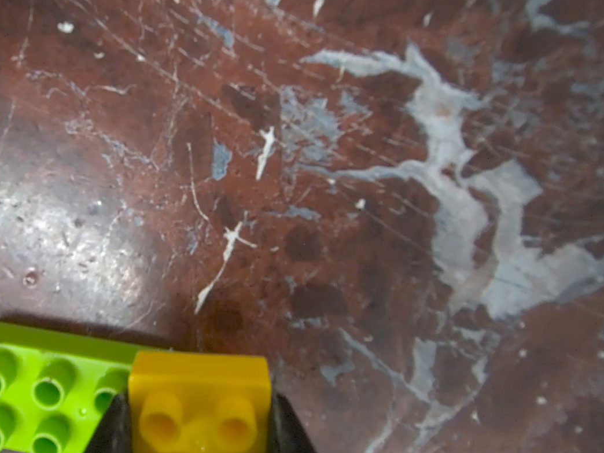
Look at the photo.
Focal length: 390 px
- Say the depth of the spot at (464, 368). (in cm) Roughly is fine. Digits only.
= 13
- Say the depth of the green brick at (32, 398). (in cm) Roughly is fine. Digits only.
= 10
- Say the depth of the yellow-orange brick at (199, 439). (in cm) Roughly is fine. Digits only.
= 9
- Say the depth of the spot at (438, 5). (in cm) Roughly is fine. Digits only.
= 10
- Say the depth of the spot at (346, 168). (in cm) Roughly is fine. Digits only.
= 10
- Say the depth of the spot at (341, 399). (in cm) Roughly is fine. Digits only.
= 12
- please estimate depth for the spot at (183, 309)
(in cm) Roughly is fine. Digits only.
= 11
